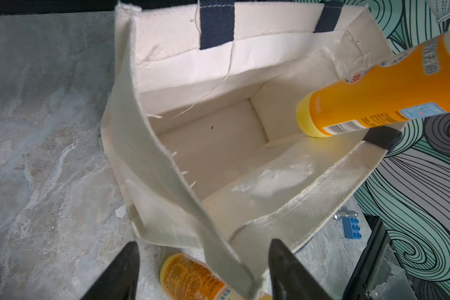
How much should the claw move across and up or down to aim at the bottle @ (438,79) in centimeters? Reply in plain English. The sideways and vertical offset from the gripper's axis to the bottle @ (438,79) is 15.5 cm right and 5.8 cm up.
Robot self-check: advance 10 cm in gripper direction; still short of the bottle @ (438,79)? Nope.
